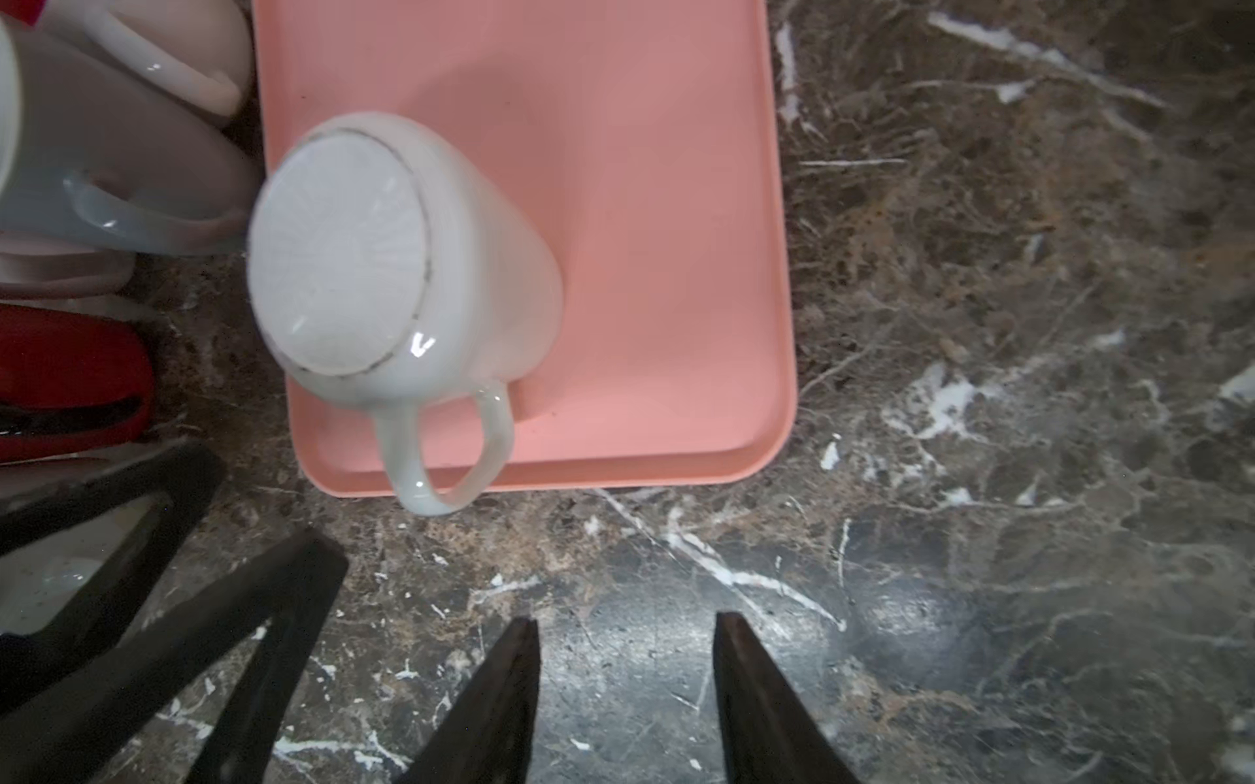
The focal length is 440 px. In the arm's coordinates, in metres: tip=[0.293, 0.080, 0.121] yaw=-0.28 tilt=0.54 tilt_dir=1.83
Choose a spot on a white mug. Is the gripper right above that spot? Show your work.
White mug: pixel (407, 281)
Where the gripper would land: (695, 503)
Gap right in the picture ≈ -0.072 m
Gap up in the picture ≈ 0.080 m
Picture right, in the arm's axes = (cos(yaw), sin(yaw)) = (cos(-0.28), sin(-0.28)) = (0.961, -0.276)
Picture up, in the arm's axes = (-sin(yaw), cos(yaw)) = (0.276, 0.961)
Move = gap right × picture right + gap up × picture up = -0.072 × (0.961, -0.276) + 0.080 × (0.276, 0.961) = (-0.047, 0.097) m
New position = tip + move = (0.293, 0.080) + (-0.047, 0.097) = (0.246, 0.177) m
Distance to move = √((-0.047)² + 0.097²) = 0.108 m
Lined up (within 0.02 m)? 0.108 ≥ 0.02, so no
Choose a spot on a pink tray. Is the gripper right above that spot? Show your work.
Pink tray: pixel (608, 104)
Where the gripper would land: (695, 503)
Gap right in the picture ≈ -0.038 m
Gap up in the picture ≈ 0.172 m
Picture right, in the arm's axes = (cos(yaw), sin(yaw)) = (cos(-0.28), sin(-0.28)) = (0.961, -0.276)
Picture up, in the arm's axes = (-sin(yaw), cos(yaw)) = (0.276, 0.961)
Move = gap right × picture right + gap up × picture up = -0.038 × (0.961, -0.276) + 0.172 × (0.276, 0.961) = (0.011, 0.176) m
New position = tip + move = (0.293, 0.080) + (0.011, 0.176) = (0.304, 0.256) m
Distance to move = √(0.011² + 0.176²) = 0.176 m
Lined up (within 0.02 m)? 0.176 ≥ 0.02, so no
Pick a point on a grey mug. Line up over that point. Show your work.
Grey mug: pixel (119, 172)
Where the gripper would land: (695, 503)
Gap right in the picture ≈ -0.242 m
Gap up in the picture ≈ 0.140 m
Picture right, in the arm's axes = (cos(yaw), sin(yaw)) = (cos(-0.28), sin(-0.28)) = (0.961, -0.276)
Picture up, in the arm's axes = (-sin(yaw), cos(yaw)) = (0.276, 0.961)
Move = gap right × picture right + gap up × picture up = -0.242 × (0.961, -0.276) + 0.140 × (0.276, 0.961) = (-0.194, 0.201) m
New position = tip + move = (0.293, 0.080) + (-0.194, 0.201) = (0.099, 0.281) m
Distance to move = √((-0.194)² + 0.201²) = 0.279 m
Already lined up (within 0.02 m)? 0.279 ≥ 0.02, so no
